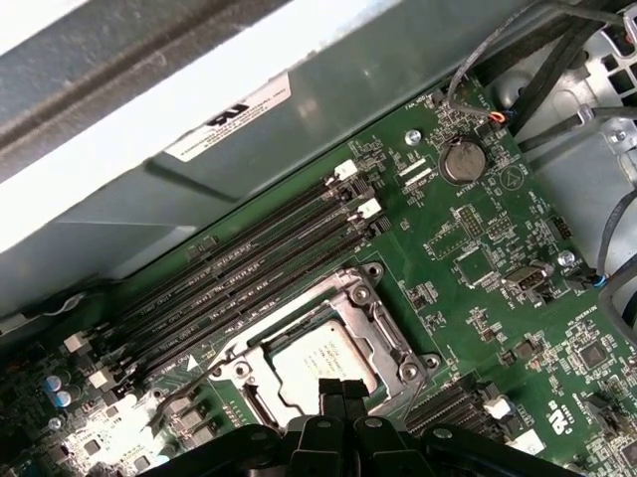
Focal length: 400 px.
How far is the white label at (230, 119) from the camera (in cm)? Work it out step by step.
Real size ~ 3.0 cm
Opposite edges: (174, 156), (288, 83)
Size in the image = sqrt((288 - 174)**2 + (156 - 83)**2) = 135 px
Depth = focal length * real size / size in the image = 400 * 3.0 / 135 = 8.9 cm
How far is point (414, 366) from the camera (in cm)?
19.4
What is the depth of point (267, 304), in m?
0.196
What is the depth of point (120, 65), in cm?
4.6
